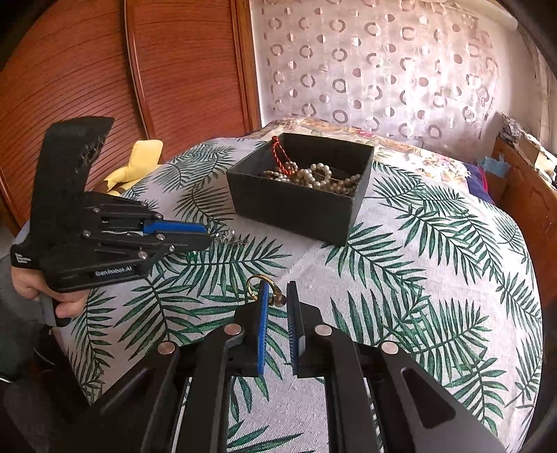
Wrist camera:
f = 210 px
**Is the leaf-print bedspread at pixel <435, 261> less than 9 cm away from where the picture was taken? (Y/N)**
N.

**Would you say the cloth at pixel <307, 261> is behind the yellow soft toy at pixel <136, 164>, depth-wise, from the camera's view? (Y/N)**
N.

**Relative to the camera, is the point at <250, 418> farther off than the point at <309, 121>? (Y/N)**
N.

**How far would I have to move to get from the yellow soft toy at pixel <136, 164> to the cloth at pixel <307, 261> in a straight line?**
63.3 cm.

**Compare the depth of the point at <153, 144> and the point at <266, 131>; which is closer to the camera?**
The point at <153, 144>.

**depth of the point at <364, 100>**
156.0 cm.

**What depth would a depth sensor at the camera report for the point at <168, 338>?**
14.2 cm.

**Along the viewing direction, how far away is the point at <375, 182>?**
27.0 cm.

